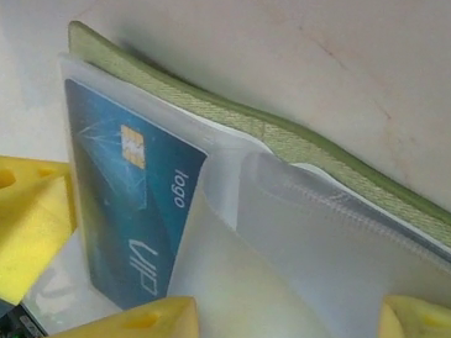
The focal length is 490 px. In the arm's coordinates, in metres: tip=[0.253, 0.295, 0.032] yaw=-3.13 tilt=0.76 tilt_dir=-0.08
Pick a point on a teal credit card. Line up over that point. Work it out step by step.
Teal credit card: at (136, 172)
Where the gripper would land: (335, 287)
Offset right in the image: about -0.057 m
Offset up in the image: about 0.012 m
Image right, in the arm's axes = (cos(yaw), sin(yaw)) = (cos(-3.13), sin(-3.13)) = (-1.000, -0.012)
Image up, in the arm's axes = (-sin(yaw), cos(yaw)) = (0.012, -1.000)
Move = offset right * image right + offset up * image up = -0.057 * (-1.000, -0.012) + 0.012 * (0.012, -1.000) = (0.057, -0.011) m
New position = tip + move = (0.253, 0.295) + (0.057, -0.011) = (0.310, 0.284) m
Length of the move = sqrt(0.057^2 + (-0.011)^2) = 0.058 m
Lined up before moving (within 0.02 m)? 0.058 >= 0.02, so no
